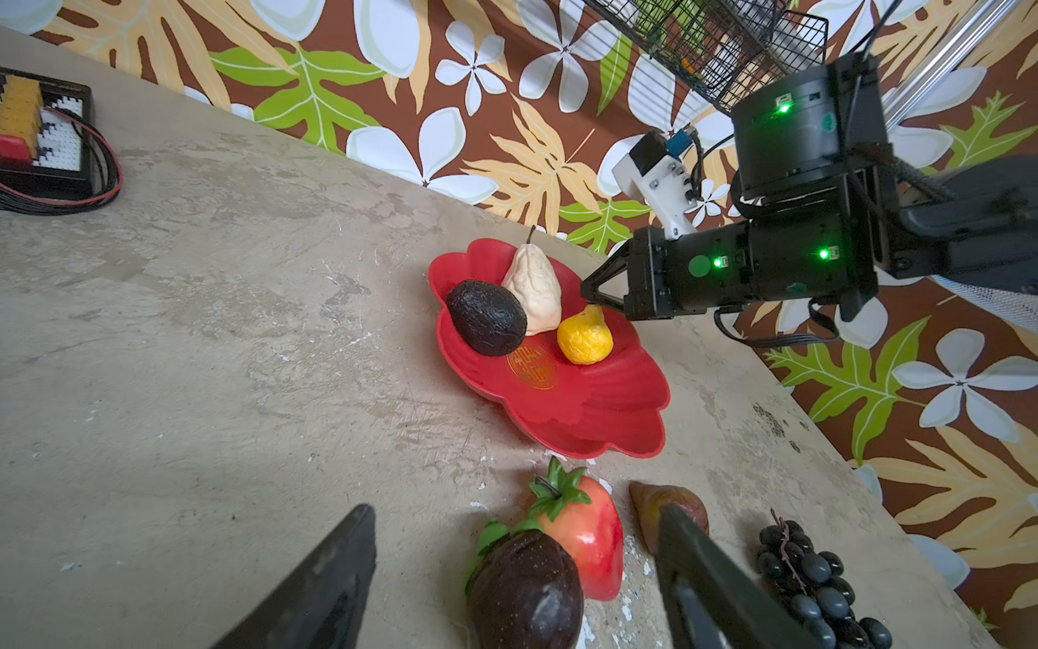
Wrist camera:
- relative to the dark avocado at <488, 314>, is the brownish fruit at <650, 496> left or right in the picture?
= right
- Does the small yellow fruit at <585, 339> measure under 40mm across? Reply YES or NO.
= NO
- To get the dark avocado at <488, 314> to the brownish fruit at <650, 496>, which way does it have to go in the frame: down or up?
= down
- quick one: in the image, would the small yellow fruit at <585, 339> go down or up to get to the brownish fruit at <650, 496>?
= down
